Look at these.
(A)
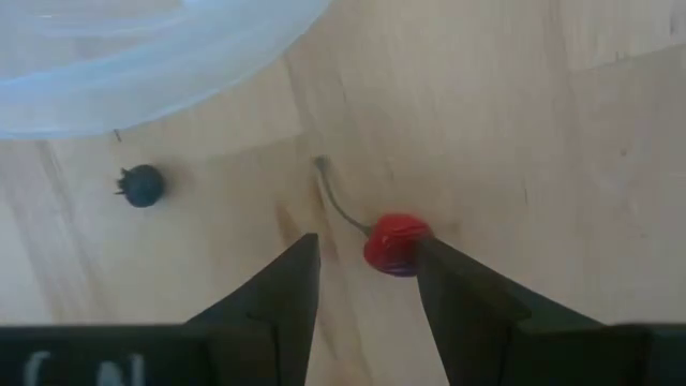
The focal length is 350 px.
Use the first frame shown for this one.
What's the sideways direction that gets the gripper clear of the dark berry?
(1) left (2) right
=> 2
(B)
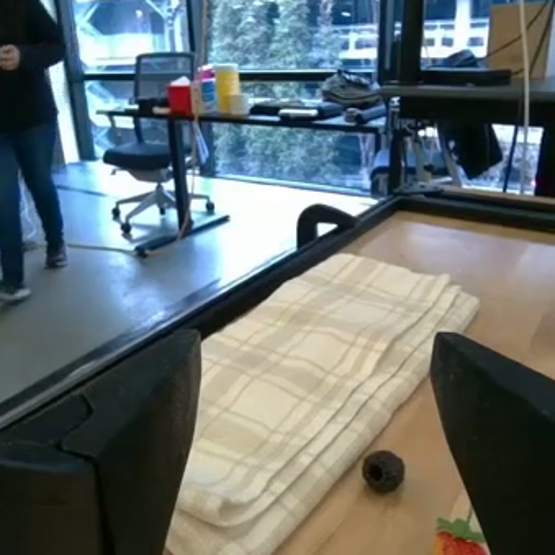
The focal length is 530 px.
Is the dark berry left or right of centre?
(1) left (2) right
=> 2
